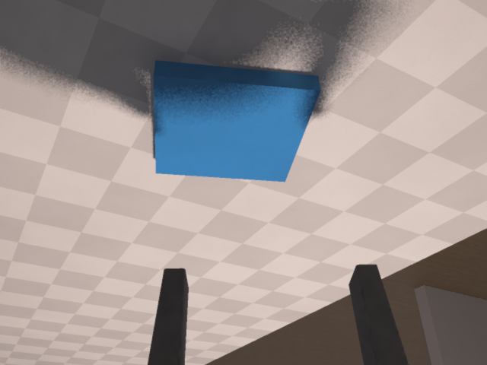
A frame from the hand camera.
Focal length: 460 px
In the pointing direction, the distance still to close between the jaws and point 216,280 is 72mm.
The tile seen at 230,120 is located 53mm from the end effector's fingertips.
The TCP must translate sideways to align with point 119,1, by 39mm left.
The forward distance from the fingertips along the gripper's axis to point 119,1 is 52mm.
